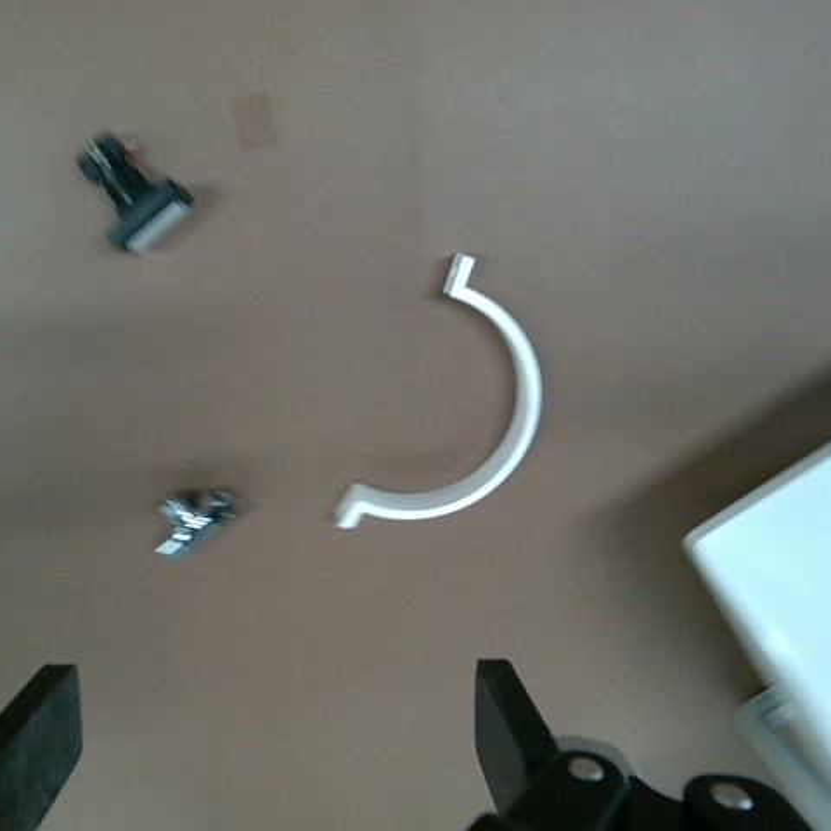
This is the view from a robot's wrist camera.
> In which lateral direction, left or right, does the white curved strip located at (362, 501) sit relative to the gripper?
Right.
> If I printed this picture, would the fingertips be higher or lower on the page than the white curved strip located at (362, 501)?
Lower.
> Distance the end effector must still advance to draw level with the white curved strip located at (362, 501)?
290mm.
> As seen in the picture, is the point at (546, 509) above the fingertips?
Yes.
